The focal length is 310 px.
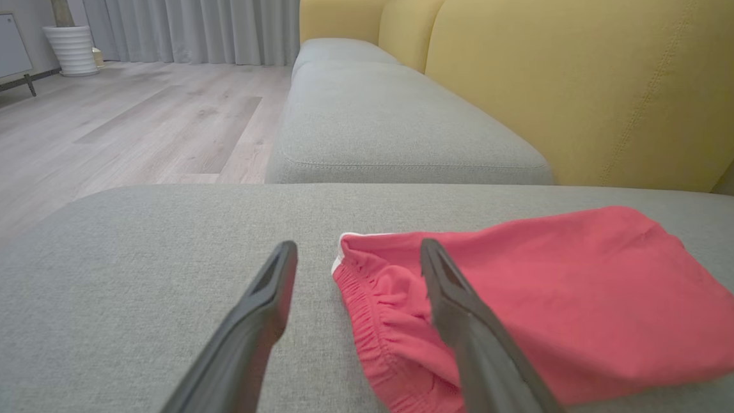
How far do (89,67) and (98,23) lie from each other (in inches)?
32.30

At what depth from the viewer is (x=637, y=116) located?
1.757ft

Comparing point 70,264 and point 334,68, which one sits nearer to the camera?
point 70,264

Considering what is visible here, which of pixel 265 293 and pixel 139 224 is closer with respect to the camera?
pixel 265 293

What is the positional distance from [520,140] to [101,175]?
137.9cm

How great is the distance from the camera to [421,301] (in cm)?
16.0

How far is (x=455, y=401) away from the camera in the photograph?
14.2 centimetres

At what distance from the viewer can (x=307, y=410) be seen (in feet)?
0.519

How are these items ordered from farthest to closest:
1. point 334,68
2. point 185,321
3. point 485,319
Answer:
point 334,68 > point 185,321 > point 485,319

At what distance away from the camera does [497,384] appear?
0.196 ft

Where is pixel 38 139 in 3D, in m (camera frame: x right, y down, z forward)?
(-1.519, -0.316, 1.339)

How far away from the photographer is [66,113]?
166.3cm

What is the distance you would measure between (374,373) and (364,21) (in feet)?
9.206

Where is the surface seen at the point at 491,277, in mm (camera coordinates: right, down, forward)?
(86, 49, 216)

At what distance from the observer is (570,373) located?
0.154 meters

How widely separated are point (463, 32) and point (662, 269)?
1.124m

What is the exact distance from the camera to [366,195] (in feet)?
1.230

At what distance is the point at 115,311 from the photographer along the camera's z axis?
203 millimetres

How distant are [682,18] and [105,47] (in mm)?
4257

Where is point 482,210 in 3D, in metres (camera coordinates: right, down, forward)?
(0.127, 0.005, 0.350)

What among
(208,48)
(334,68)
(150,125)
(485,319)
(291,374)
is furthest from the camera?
(208,48)

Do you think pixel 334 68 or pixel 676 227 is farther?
pixel 334 68

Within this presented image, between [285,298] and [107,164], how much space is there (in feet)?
4.935
